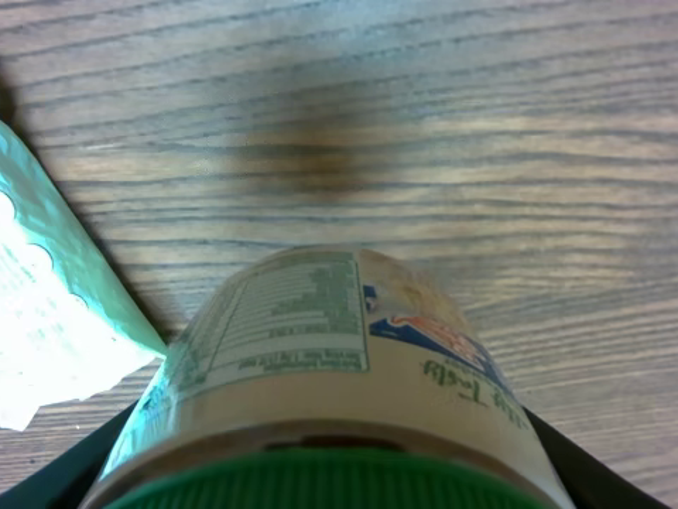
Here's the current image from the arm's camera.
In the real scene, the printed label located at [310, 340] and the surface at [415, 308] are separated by 22 mm, point to point.
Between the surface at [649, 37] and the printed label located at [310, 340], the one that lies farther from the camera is the surface at [649, 37].
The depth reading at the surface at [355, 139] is 160 mm.
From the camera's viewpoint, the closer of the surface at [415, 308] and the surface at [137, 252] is the surface at [415, 308].
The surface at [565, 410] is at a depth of 207 mm.
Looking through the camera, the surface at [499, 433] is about 60 mm away.
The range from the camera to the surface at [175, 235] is 168 mm.
